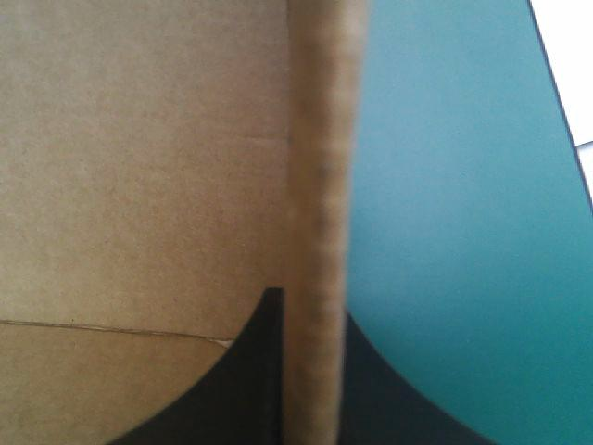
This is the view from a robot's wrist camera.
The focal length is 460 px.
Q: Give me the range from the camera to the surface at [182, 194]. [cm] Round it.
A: 14 centimetres
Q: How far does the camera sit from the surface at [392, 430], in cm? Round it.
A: 6 centimetres
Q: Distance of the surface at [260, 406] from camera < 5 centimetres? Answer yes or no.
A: No
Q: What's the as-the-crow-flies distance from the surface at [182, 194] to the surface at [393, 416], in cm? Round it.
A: 9 centimetres
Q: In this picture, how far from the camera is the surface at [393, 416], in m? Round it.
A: 0.07 metres
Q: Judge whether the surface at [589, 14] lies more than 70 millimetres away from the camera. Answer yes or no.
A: Yes
